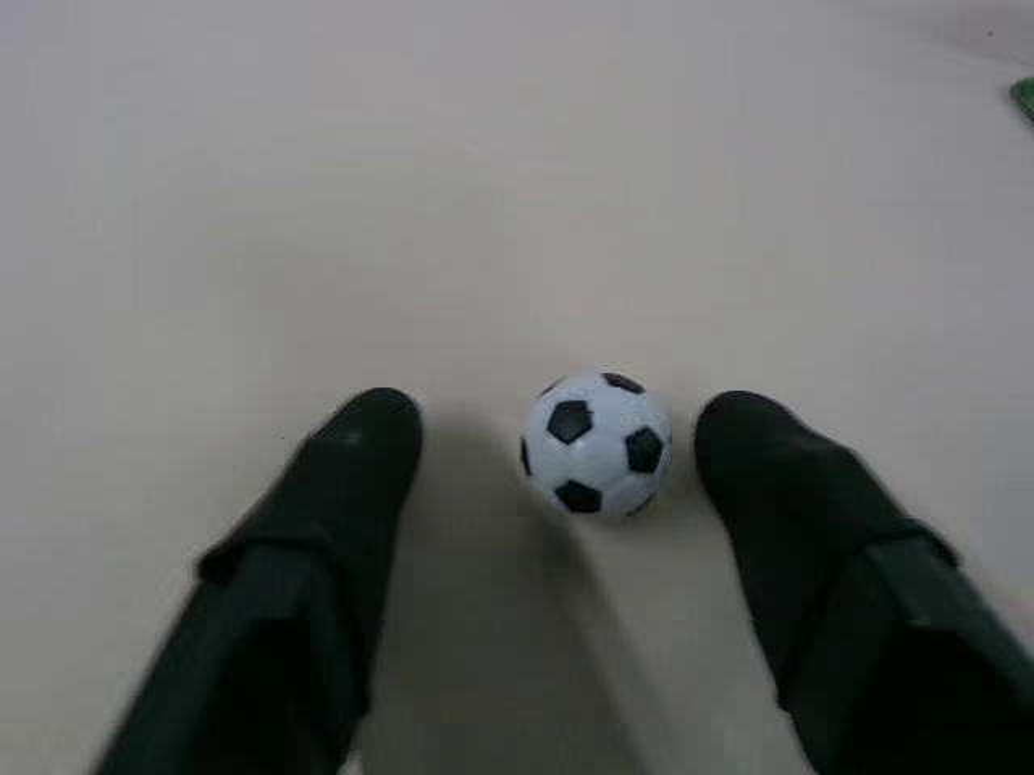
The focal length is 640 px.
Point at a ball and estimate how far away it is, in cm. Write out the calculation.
Location: (596, 443)
Opposite edges: (520, 436), (671, 449)
Size in the image = sqrt((671 - 520)^2 + (449 - 436)^2) = 152 px
True size ≈ 2.2 cm
Distance = focal length * true size / size in the image = 640 * 2.2 / 152 = 9.3 cm
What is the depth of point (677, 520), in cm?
9.6
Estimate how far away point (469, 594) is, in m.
0.09
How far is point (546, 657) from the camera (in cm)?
8.4
